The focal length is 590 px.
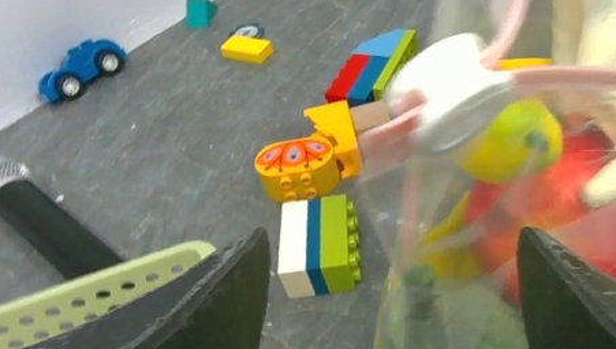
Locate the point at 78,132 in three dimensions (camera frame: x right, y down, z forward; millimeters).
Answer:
(-222, -41, 622)

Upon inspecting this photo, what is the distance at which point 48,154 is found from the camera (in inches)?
23.94

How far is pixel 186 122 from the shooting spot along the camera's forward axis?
596 mm

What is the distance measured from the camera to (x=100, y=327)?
0.09m

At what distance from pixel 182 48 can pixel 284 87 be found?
162 millimetres

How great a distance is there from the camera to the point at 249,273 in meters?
0.13

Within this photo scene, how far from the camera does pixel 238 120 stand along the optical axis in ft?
1.91

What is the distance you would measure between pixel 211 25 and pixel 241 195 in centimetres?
29.6

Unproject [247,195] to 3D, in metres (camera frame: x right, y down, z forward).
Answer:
(-0.047, 0.017, 0.505)

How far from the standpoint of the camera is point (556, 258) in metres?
0.11

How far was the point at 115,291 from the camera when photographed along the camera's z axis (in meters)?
0.37

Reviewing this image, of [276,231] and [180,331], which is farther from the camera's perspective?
[276,231]

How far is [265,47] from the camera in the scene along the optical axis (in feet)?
2.10

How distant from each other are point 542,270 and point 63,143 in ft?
1.89

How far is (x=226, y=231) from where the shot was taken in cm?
48.2

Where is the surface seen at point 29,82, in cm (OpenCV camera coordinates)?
(-29.6, -10.0, 68.8)

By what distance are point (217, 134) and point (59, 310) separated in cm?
24.0

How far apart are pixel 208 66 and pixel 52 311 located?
0.35 m

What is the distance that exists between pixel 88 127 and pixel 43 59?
0.398 feet

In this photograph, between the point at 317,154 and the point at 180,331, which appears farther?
the point at 317,154
